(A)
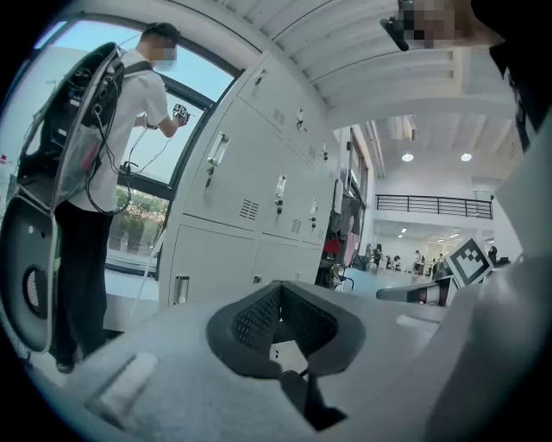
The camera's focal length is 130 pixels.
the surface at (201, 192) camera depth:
336 millimetres
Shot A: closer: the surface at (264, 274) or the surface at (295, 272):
the surface at (264, 274)
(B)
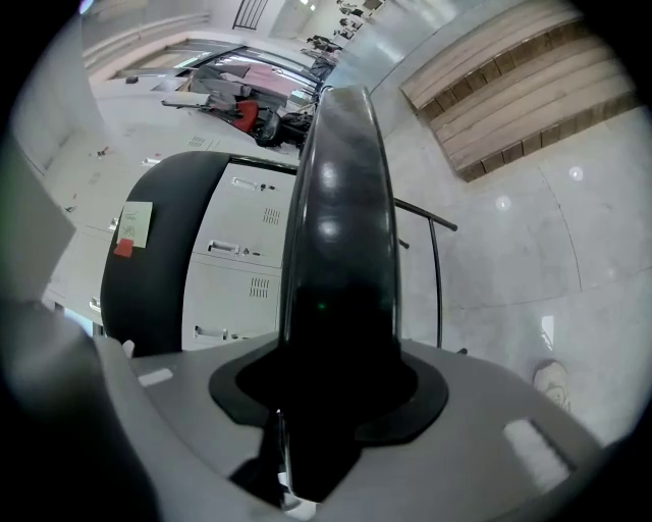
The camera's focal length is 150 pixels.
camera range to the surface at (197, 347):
355 millimetres
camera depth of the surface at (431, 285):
563 millimetres
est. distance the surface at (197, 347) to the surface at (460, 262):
951 millimetres
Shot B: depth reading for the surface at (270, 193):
616 millimetres
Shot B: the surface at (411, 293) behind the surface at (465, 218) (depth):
179 millimetres
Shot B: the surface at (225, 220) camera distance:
497 millimetres
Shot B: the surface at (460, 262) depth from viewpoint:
468 millimetres
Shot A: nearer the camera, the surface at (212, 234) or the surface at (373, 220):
the surface at (212, 234)
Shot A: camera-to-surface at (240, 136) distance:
397 millimetres
